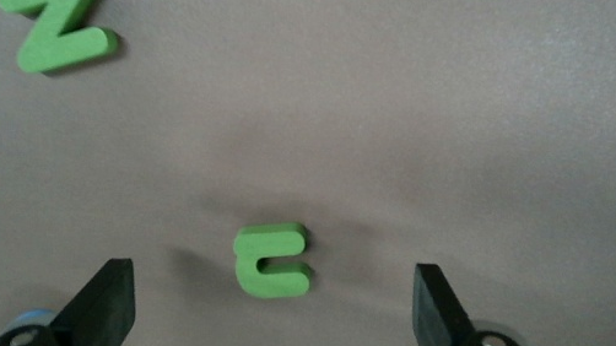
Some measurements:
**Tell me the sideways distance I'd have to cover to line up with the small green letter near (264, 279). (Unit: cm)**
left: 0.3

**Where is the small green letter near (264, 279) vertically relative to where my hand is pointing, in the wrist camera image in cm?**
up: 0.4

